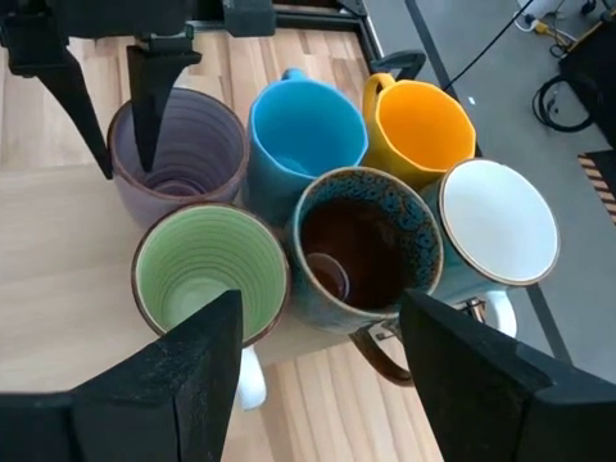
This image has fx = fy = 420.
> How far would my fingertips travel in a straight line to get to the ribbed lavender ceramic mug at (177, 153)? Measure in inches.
9.6 inches
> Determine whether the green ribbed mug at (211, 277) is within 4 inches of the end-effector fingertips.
no
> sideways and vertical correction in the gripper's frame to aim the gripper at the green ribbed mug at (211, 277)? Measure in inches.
left by 2.3 inches; down by 2.4 inches
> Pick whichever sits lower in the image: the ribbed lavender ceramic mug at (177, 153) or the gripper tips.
the gripper tips
